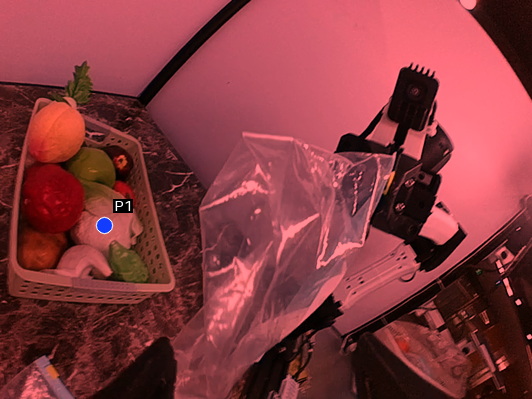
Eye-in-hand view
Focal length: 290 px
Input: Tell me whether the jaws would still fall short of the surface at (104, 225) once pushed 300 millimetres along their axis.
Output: No
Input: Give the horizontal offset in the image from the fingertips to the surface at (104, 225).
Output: 187 millimetres to the left
